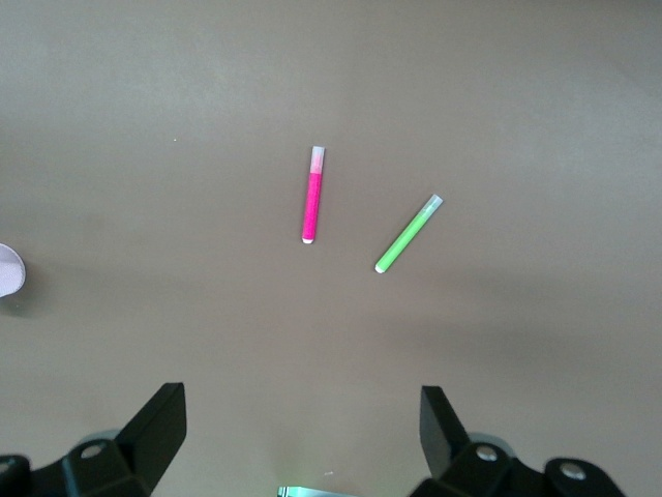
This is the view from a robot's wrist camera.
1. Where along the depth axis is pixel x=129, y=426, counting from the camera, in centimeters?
11.9 cm
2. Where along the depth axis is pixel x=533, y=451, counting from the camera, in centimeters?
63.5 cm
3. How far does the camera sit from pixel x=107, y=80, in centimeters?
53.7 cm
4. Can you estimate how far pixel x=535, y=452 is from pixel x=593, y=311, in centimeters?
24.9 cm
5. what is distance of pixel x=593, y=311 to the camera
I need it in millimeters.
578 mm
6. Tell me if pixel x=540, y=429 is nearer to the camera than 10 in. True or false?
False
